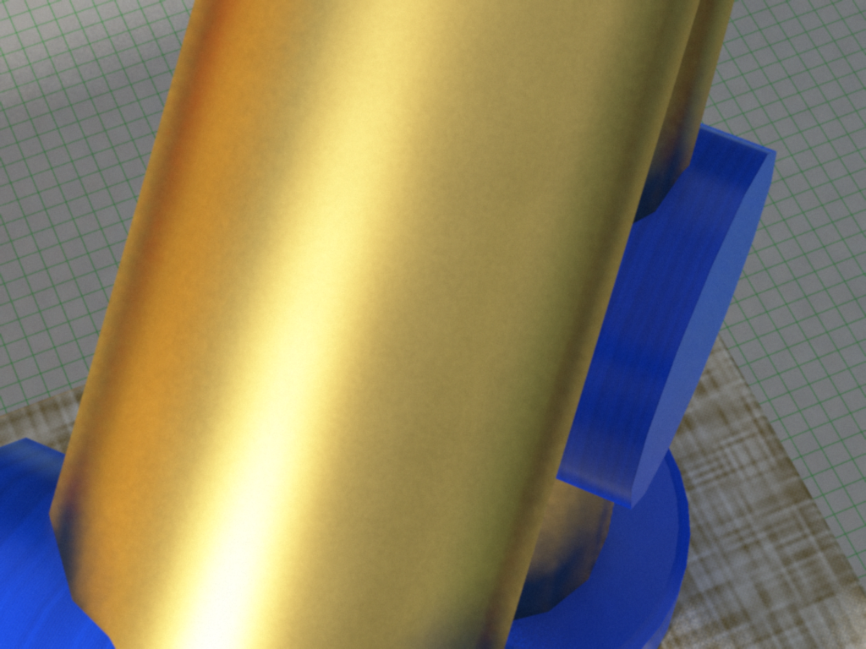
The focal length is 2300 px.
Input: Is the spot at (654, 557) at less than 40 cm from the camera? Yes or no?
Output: no
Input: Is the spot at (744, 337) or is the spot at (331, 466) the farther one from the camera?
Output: the spot at (744, 337)
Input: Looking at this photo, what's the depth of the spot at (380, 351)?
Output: 30.9 cm
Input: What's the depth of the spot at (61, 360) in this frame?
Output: 181.1 cm
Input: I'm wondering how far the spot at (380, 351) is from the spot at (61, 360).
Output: 152.9 cm
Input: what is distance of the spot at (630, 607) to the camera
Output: 68.6 cm
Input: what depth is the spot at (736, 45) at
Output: 196.6 cm
